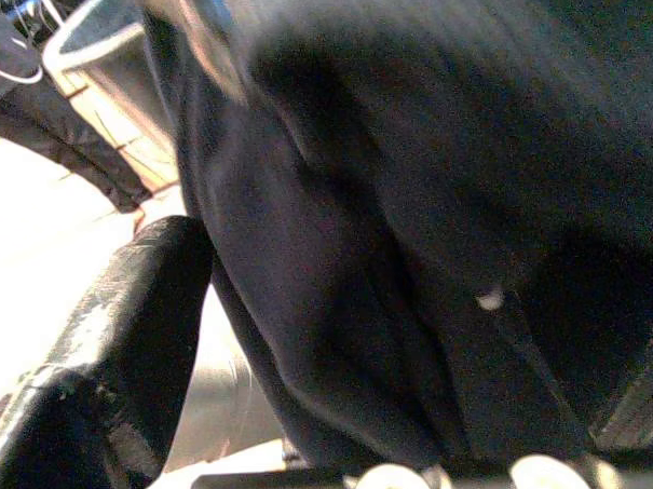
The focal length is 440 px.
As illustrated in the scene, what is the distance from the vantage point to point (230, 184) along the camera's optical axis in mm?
83

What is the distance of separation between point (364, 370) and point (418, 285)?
0.024 metres

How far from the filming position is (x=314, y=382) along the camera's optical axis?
0.309ft

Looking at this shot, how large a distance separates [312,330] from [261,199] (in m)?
0.028

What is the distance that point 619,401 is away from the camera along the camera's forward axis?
75 millimetres

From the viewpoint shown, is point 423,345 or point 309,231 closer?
point 309,231

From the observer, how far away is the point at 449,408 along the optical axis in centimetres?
11.1

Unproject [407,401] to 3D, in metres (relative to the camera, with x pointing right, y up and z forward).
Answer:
(0.020, -0.039, 0.108)

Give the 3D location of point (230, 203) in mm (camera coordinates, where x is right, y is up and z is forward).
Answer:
(-19, 8, 85)

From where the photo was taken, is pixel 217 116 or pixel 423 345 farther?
pixel 423 345

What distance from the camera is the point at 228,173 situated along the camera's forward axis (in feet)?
0.272

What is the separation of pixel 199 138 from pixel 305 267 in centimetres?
3.4

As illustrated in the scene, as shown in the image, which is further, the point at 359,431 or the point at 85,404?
the point at 359,431

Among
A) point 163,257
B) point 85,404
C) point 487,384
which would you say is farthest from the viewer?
point 487,384

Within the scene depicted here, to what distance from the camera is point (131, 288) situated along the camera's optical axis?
0.065 meters

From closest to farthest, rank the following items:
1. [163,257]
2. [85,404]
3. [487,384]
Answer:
1. [85,404]
2. [163,257]
3. [487,384]

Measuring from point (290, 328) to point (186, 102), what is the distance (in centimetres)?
5.0

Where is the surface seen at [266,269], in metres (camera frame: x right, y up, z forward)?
(-0.012, -0.005, 0.085)

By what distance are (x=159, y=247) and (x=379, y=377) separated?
0.189 ft

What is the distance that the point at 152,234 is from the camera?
8.3cm

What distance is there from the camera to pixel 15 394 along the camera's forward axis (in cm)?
5.2

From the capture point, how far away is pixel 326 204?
0.072 meters

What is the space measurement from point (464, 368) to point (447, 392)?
11mm
